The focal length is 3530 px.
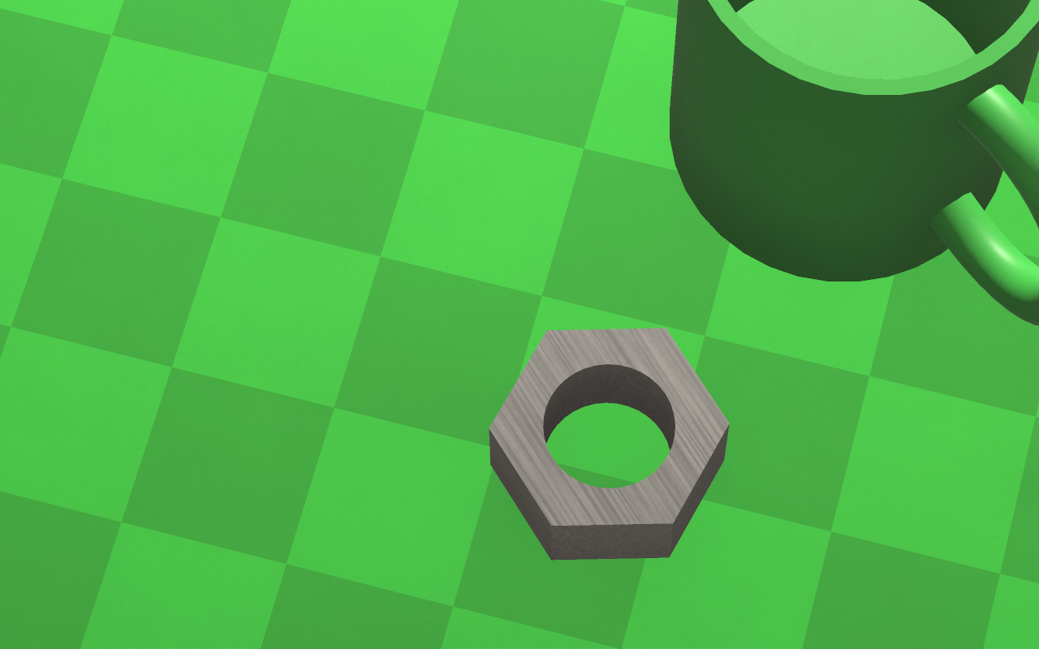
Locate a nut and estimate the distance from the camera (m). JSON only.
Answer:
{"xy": [620, 379], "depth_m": 0.662}

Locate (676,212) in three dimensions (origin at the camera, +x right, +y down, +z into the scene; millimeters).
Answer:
(31, -22, 689)

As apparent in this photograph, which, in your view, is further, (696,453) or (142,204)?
(142,204)

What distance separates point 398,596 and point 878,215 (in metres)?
0.114

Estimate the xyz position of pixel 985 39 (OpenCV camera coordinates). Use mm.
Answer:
(91, -56, 688)

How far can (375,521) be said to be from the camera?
66.5 centimetres

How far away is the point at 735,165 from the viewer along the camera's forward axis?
0.654 metres

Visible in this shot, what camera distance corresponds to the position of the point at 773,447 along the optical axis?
26.40 inches

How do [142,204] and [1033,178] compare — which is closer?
[1033,178]

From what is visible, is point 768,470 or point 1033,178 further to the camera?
point 768,470

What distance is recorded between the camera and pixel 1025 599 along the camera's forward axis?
25.94 inches

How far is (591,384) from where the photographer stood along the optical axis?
66.4 cm

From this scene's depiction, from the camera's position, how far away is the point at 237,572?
0.662m

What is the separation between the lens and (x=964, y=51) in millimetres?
697

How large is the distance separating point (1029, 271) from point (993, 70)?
54 mm

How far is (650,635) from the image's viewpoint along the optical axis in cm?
65.7

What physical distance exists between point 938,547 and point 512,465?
0.083 metres
